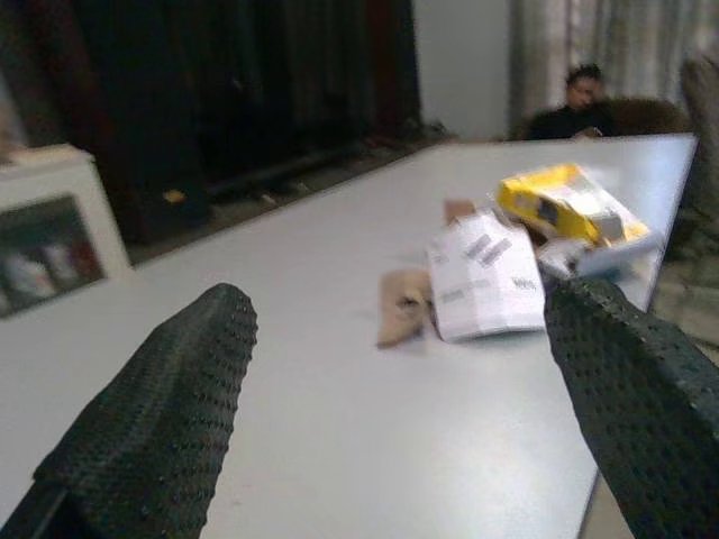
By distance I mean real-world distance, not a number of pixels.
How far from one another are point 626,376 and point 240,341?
0.069m

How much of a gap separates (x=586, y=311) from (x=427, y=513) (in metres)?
0.212

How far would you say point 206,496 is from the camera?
0.074 meters

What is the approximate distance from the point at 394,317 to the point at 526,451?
197 mm

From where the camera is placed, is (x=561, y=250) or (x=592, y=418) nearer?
(x=592, y=418)

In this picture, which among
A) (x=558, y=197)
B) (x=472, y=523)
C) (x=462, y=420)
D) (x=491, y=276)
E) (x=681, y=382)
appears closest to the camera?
(x=681, y=382)

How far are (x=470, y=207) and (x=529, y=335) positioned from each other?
239 millimetres

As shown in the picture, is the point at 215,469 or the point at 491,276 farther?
the point at 491,276

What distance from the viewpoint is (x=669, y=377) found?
0.208ft

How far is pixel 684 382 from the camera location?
0.062 meters

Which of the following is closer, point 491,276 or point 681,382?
point 681,382

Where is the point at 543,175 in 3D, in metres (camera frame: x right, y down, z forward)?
(0.244, -0.126, 0.632)

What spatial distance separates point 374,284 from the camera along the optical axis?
0.547 m

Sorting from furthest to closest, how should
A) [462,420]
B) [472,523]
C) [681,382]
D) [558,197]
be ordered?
[558,197], [462,420], [472,523], [681,382]

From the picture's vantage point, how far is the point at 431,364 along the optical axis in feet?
1.263

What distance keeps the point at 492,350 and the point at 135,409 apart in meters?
0.361

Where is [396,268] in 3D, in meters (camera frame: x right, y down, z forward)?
(0.038, 0.002, 0.582)

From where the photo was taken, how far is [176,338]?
76 mm

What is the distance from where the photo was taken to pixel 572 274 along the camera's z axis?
0.422 meters

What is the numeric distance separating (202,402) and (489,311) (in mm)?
355

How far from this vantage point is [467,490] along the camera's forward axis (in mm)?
263

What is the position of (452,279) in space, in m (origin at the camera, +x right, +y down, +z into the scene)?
(0.080, 0.011, 0.429)

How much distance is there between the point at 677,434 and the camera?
6.1 cm
